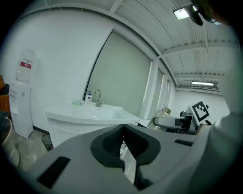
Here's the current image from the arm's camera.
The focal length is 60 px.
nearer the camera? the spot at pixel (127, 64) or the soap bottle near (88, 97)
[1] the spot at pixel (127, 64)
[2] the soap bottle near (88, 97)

2

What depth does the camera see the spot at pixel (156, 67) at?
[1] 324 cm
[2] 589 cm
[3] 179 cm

3

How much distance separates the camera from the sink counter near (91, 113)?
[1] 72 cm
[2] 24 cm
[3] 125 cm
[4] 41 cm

1

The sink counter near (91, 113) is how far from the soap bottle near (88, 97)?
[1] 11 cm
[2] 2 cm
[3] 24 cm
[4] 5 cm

3

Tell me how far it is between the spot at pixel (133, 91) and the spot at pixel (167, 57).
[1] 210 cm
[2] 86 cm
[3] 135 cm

1

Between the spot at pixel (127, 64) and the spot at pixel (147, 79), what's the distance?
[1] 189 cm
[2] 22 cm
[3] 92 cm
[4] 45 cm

3

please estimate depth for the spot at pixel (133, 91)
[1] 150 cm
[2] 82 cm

1

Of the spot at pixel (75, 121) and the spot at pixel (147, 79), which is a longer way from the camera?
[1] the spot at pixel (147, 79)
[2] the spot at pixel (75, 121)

1

